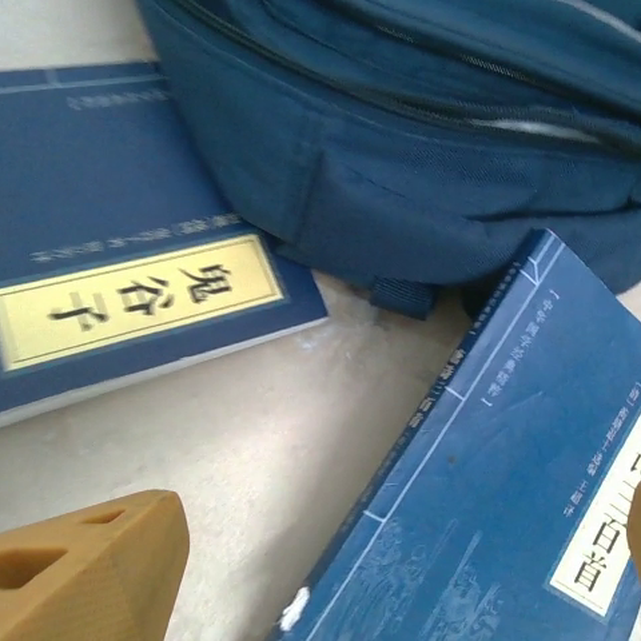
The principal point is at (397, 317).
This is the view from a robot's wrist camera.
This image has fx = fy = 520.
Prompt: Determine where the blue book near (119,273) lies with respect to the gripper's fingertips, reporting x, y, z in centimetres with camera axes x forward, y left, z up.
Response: [8.7, 9.8, 5.0]

